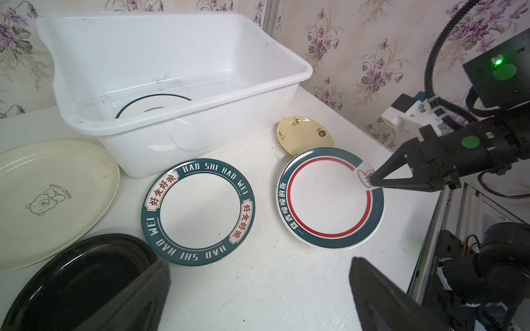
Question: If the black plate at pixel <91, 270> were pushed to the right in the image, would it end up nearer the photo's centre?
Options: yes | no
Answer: yes

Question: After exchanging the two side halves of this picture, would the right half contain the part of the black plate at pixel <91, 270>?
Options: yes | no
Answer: yes

